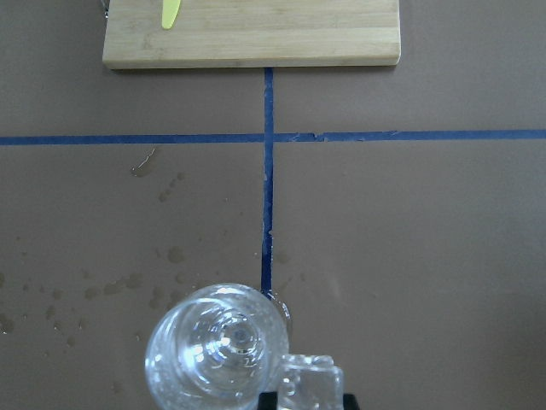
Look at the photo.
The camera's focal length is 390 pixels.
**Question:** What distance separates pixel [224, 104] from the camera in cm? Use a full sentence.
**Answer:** The camera is separated from pixel [224, 104] by 43.9 cm.

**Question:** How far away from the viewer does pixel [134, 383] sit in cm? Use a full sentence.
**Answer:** Relative to the camera, pixel [134, 383] sits at a depth of 38.6 cm.

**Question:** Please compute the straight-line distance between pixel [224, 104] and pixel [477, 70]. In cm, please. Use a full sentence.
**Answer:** Pixel [477, 70] lies at a distance from pixel [224, 104] of about 27.7 cm.

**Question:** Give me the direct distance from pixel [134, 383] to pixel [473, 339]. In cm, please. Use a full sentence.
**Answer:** Between pixel [134, 383] and pixel [473, 339], the distance is 32.9 cm.

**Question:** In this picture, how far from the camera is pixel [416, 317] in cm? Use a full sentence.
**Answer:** The camera depth at pixel [416, 317] is 38.0 cm.

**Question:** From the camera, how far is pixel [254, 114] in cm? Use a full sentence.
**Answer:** The distance between the lens and pixel [254, 114] is 43.4 cm.

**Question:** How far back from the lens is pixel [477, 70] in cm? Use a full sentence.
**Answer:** The range from the camera to pixel [477, 70] is 42.7 cm.

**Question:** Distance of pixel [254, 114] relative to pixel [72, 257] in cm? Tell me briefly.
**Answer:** Straight-line distance, pixel [72, 257] to pixel [254, 114]: 24.8 cm.

